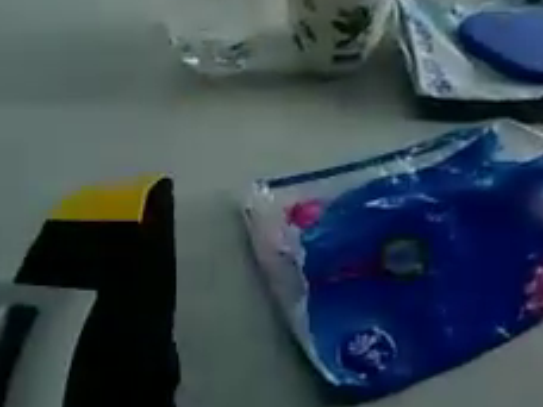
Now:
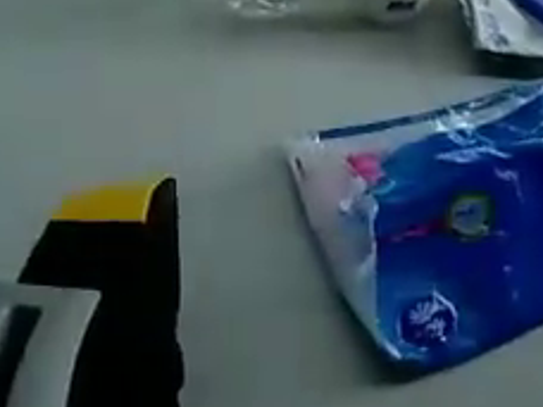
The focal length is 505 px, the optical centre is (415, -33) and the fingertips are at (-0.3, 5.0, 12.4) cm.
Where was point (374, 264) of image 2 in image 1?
[306, 304]
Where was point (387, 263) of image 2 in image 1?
[321, 302]
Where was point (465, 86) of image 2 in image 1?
[408, 132]
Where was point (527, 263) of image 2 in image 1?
[462, 298]
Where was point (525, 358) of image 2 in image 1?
[469, 382]
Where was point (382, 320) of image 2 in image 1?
[320, 351]
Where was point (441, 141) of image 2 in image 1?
[380, 187]
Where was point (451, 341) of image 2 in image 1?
[389, 370]
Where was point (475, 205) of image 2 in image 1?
[405, 248]
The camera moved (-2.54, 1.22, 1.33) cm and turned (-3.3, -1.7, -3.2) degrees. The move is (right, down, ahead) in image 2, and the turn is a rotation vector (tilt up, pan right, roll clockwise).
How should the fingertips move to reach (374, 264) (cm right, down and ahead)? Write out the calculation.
Match in image 1: (306, 304)
Lens distortion: too large to triangulate
Depth by eye ≈ 14.2 cm
Right of the camera ≈ -1.3 cm
Down from the camera ≈ 9.6 cm
Offset = (right, down, depth) - fingertips = (-1.3, 9.6, 14.2) - (-0.3, 5.0, 12.4) = (-1.0, 4.6, 1.8) cm
Would closing now pinch that exact spot? no
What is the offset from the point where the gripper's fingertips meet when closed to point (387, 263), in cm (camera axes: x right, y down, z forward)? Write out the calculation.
Match in image 1: (321, 302)
Lens distortion: too large to triangulate
Depth by eye ≈ 14.3 cm
Right of the camera ≈ -0.9 cm
Down from the camera ≈ 9.5 cm
Offset = (right, down, depth) - fingertips = (-0.9, 9.5, 14.3) - (-0.3, 5.0, 12.4) = (-0.6, 4.5, 1.9) cm
Would closing now pinch that exact spot? no
